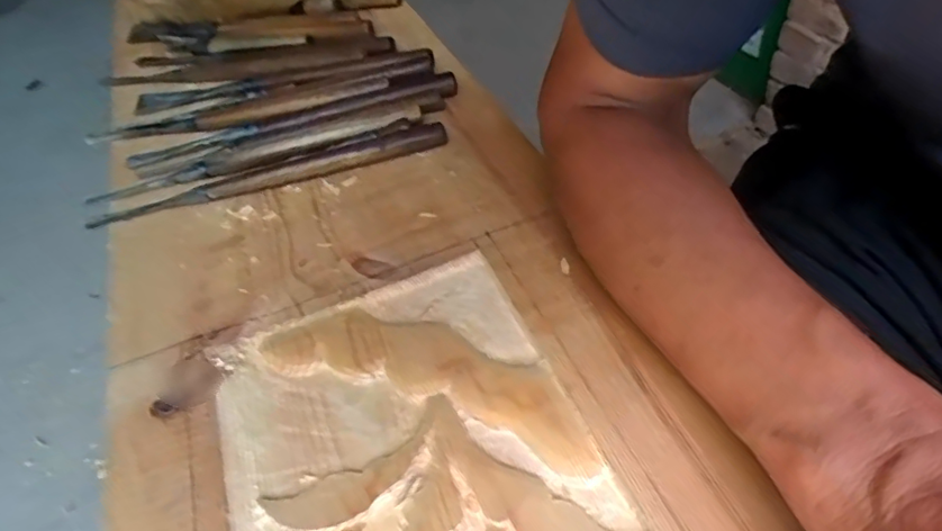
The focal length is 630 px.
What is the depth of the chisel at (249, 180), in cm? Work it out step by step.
Endpoints: (89, 222), (447, 132)
Physical size ≈ 26.3 cm
Size in the image = √((447 − 89)² + (222 − 132)²) = 369 px
Depth = focal length × physical size / size in the image = 630 × 26.3 / 369 = 44.9 cm
